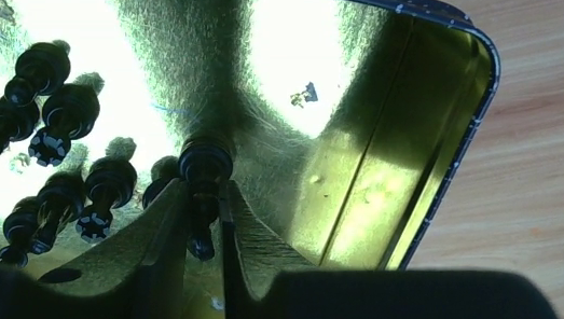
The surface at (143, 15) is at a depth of 138 millimetres.
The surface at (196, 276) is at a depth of 195 millimetres.
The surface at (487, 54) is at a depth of 105 millimetres.
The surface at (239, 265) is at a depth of 81 millimetres.
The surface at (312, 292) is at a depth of 34 millimetres.
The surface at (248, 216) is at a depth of 110 millimetres.
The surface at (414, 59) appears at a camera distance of 151 millimetres.
